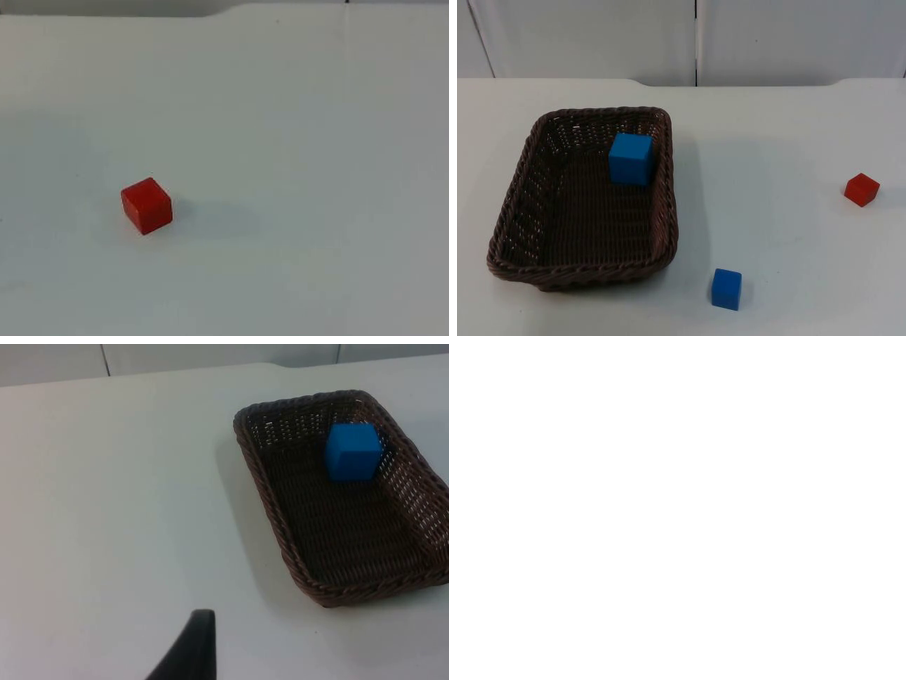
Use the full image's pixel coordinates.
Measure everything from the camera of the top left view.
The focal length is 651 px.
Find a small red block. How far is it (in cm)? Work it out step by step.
Position in the image: (146, 205)
Edge pixels: (136, 183), (158, 228)
Apparent size = sqrt((158 - 136)^2 + (228 - 183)^2) = 50 px
True size ≈ 4.0 cm
Depth = focal length * true size / apparent size = 651 * 4.0 / 50 = 52.1 cm
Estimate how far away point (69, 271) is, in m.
0.499
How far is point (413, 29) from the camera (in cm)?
67.4
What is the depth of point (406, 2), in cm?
70.8
